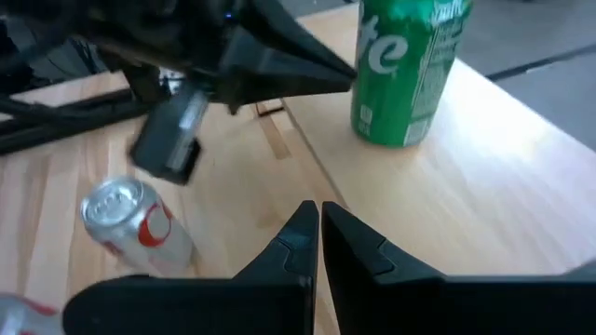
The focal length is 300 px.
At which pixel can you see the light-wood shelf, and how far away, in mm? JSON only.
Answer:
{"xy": [466, 186], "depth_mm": 217}

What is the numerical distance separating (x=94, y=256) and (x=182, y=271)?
12.0 cm

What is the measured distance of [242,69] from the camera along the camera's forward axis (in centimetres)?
16.2

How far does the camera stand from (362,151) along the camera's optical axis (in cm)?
24.7

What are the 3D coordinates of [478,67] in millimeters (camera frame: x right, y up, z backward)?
(1168, 619, -1923)

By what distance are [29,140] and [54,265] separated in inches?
10.15

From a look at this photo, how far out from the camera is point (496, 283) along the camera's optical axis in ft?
0.114

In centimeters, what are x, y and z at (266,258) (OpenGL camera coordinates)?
(-0.6, -2.0, -6.5)

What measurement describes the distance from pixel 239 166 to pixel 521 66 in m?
2.176

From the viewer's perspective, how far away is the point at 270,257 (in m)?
0.065

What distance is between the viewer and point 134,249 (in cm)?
27.1

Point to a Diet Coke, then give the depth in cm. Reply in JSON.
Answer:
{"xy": [135, 223], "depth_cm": 25.8}

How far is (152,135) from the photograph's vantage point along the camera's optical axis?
139mm

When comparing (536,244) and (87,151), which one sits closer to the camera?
(536,244)

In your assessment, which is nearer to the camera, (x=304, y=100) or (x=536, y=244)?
(x=536, y=244)

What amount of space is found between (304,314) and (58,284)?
426 millimetres

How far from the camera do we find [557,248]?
7.20 inches

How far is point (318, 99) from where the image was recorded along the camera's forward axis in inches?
11.64

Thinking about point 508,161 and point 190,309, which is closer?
point 190,309
